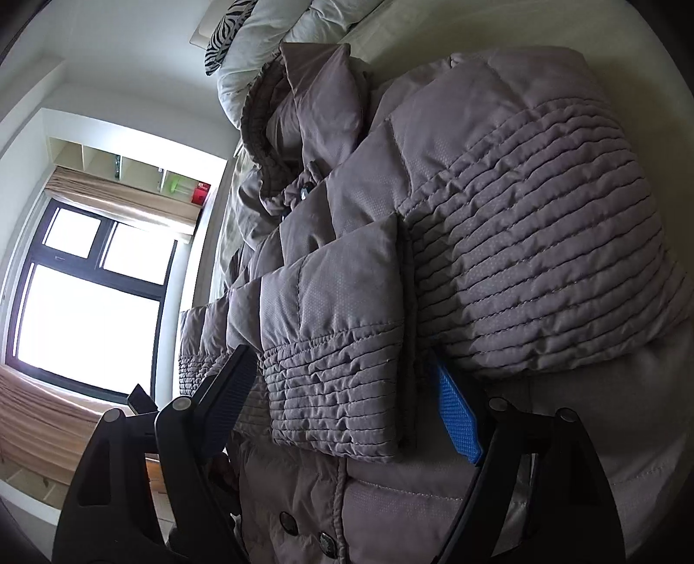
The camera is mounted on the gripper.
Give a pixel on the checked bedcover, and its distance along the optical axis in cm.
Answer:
can't see any checked bedcover
